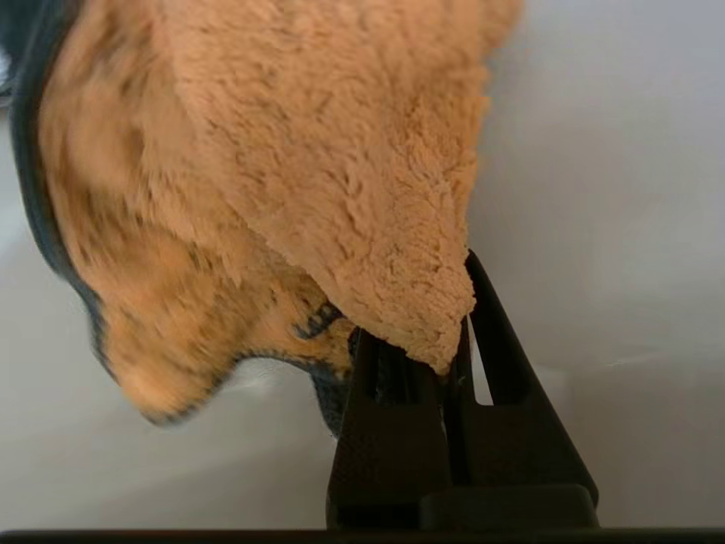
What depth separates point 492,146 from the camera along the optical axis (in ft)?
0.428

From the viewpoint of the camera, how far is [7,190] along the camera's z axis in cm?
14.1

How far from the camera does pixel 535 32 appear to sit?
0.120 metres

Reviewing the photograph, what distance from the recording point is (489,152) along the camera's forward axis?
0.429 feet

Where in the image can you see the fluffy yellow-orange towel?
(260,152)
